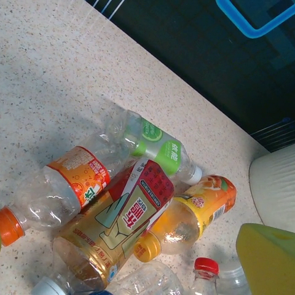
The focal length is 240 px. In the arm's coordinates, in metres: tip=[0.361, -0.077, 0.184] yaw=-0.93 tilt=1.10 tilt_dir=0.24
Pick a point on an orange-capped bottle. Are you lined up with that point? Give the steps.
Orange-capped bottle: pixel (62, 190)
Where the gripper would land if lowered vertically: (3, 256)
Gap right in the image ~ 0.027 m
Gap up in the image ~ 0.053 m
Image right, in the arm's axes = (cos(yaw), sin(yaw)) = (cos(-0.93), sin(-0.93)) = (0.598, -0.802)
Image up, in the arm's axes = (-sin(yaw), cos(yaw)) = (0.802, 0.598)
Move = gap right * image right + gap up * image up = 0.027 * (0.598, -0.802) + 0.053 * (0.802, 0.598) = (0.059, 0.010) m
Target = tip + move = (0.361, -0.077) + (0.059, 0.010) = (0.420, -0.067) m
Length of the move = sqrt(0.059**2 + 0.010**2) = 0.060 m
Lined up (within 0.02 m)? 0.060 >= 0.02, so no
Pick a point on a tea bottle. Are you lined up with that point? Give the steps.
Tea bottle: pixel (114, 230)
Where the gripper would land if lowered vertically: (3, 256)
Gap right in the image ~ 0.076 m
Gap up in the image ~ 0.022 m
Image right, in the arm's axes = (cos(yaw), sin(yaw)) = (cos(-0.93), sin(-0.93)) = (0.598, -0.802)
Image up, in the arm's axes = (-sin(yaw), cos(yaw)) = (0.802, 0.598)
Move = gap right * image right + gap up * image up = 0.076 * (0.598, -0.802) + 0.022 * (0.802, 0.598) = (0.063, -0.048) m
Target = tip + move = (0.361, -0.077) + (0.063, -0.048) = (0.424, -0.125) m
Length of the move = sqrt(0.063**2 + (-0.048)**2) = 0.079 m
Lined up (within 0.02 m)? 0.079 >= 0.02, so no
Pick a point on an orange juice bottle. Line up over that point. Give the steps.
Orange juice bottle: pixel (191, 212)
Where the gripper would land if lowered vertically: (3, 256)
Gap right in the image ~ 0.197 m
Gap up in the image ~ 0.057 m
Image right, in the arm's axes = (cos(yaw), sin(yaw)) = (cos(-0.93), sin(-0.93)) = (0.598, -0.802)
Image up, in the arm's axes = (-sin(yaw), cos(yaw)) = (0.802, 0.598)
Move = gap right * image right + gap up * image up = 0.197 * (0.598, -0.802) + 0.057 * (0.802, 0.598) = (0.164, -0.124) m
Target = tip + move = (0.361, -0.077) + (0.164, -0.124) = (0.525, -0.201) m
Length of the move = sqrt(0.164**2 + (-0.124)**2) = 0.206 m
Lined up to begin with (within 0.02 m)? 0.206 >= 0.02, so no
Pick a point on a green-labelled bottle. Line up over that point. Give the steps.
Green-labelled bottle: pixel (154, 141)
Where the gripper would land if lowered vertically: (3, 256)
Gap right in the image ~ 0.141 m
Gap up in the image ~ 0.138 m
Image right, in the arm's axes = (cos(yaw), sin(yaw)) = (cos(-0.93), sin(-0.93)) = (0.598, -0.802)
Image up, in the arm's axes = (-sin(yaw), cos(yaw)) = (0.802, 0.598)
Move = gap right * image right + gap up * image up = 0.141 * (0.598, -0.802) + 0.138 * (0.802, 0.598) = (0.195, -0.031) m
Target = tip + move = (0.361, -0.077) + (0.195, -0.031) = (0.556, -0.108) m
Length of the move = sqrt(0.195**2 + (-0.031)**2) = 0.197 m
Lined up to begin with (within 0.02 m)? 0.197 >= 0.02, so no
